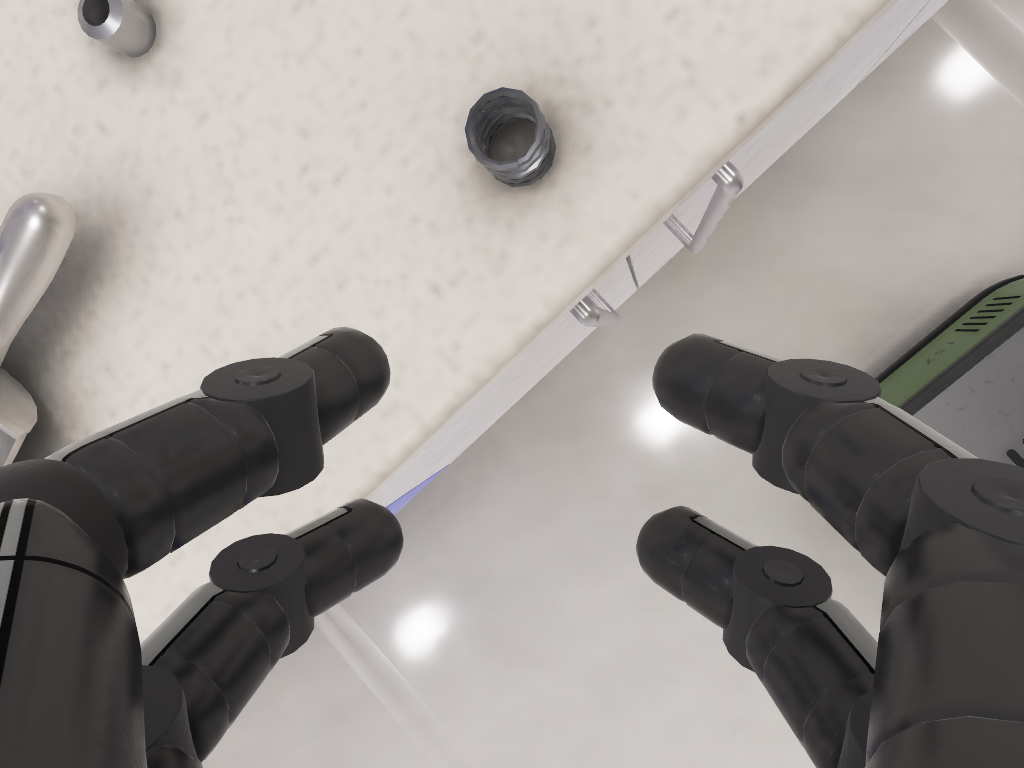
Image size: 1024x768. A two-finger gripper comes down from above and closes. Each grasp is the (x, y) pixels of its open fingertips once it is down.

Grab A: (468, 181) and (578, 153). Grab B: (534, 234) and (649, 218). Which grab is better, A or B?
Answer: A

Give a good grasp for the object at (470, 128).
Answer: [[463, 189], [571, 101]]

